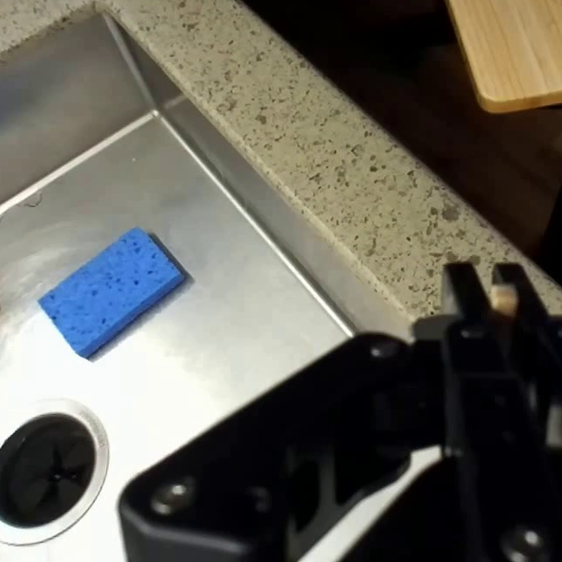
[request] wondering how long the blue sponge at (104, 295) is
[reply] Roughly 11.0 cm.
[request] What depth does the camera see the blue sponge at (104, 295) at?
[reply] Roughly 57.1 cm.
